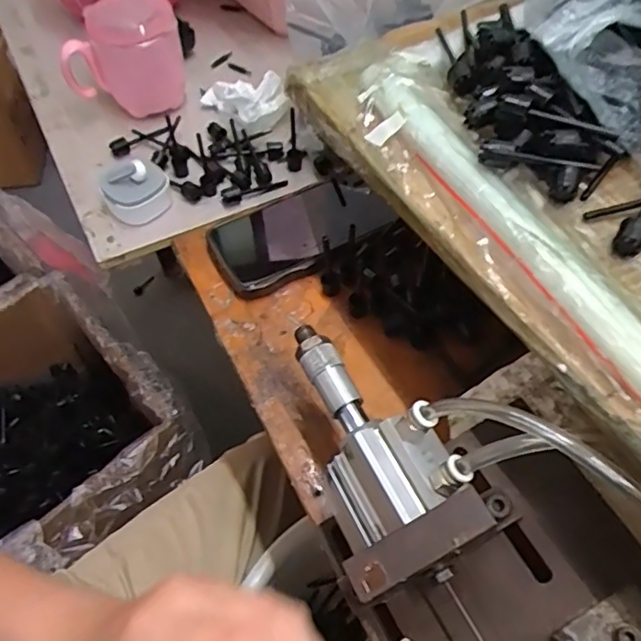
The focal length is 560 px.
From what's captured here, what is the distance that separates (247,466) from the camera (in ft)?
1.815

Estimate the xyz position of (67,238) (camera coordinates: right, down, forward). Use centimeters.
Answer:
(-46.4, -15.1, 102.2)

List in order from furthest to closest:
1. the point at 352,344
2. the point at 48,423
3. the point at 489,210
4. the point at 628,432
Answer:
the point at 48,423, the point at 352,344, the point at 489,210, the point at 628,432

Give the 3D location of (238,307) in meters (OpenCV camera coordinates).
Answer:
(-0.065, -0.010, 0.440)

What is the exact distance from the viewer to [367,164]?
1.107 feet

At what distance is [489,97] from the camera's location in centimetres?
32.4

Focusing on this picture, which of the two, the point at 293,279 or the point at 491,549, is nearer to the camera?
the point at 491,549

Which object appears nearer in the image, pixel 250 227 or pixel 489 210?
pixel 489 210

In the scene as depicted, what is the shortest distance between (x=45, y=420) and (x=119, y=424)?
10.5 centimetres

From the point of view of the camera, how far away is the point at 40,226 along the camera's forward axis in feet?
3.317

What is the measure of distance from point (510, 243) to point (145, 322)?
46.26 inches

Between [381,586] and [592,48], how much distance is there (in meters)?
0.314

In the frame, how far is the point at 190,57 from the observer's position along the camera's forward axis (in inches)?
23.67

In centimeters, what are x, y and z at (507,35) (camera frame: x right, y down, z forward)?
(11.5, -17.5, 34.6)

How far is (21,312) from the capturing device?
0.776m

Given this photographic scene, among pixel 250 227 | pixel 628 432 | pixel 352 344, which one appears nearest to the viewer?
pixel 628 432

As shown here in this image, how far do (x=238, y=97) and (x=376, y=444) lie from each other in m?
0.375

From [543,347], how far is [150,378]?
53.6 cm

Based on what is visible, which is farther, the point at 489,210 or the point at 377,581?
the point at 489,210

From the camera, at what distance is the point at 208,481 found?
0.538m

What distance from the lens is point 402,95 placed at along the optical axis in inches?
13.19

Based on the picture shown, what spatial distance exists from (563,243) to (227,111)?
0.369 meters

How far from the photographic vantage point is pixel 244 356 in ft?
1.377
